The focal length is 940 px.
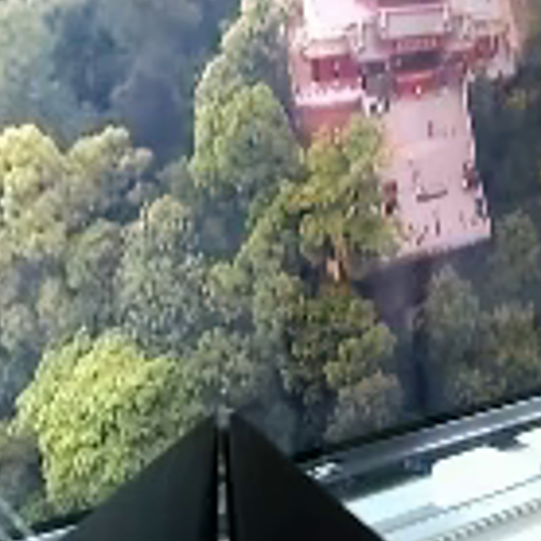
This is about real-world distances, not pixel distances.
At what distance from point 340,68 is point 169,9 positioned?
0.080 m

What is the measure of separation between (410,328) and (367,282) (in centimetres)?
3.9

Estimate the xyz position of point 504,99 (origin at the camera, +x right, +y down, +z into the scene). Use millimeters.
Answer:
(104, -76, 432)

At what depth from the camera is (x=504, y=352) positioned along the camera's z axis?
48.0 centimetres

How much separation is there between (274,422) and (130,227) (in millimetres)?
116

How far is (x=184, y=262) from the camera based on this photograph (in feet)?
1.141

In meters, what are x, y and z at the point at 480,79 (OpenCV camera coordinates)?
(0.091, -0.083, 0.421)

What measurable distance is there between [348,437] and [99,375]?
0.140 meters

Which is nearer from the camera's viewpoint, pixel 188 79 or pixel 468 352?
pixel 188 79

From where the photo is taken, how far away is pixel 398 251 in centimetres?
41.6

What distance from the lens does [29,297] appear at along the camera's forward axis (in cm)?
31.2

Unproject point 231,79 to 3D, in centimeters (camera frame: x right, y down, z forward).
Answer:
(-1.4, -7.0, 34.5)

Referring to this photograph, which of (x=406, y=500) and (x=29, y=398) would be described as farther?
(x=406, y=500)

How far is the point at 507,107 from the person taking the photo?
435mm

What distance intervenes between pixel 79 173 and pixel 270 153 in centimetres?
8.1

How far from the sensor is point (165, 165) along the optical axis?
335 mm

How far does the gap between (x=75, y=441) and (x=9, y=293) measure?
0.064 metres

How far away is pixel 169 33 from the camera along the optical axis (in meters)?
0.327

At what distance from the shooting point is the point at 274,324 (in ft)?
1.255

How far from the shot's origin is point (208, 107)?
1.120 ft

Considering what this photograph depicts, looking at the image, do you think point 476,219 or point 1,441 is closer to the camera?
point 1,441
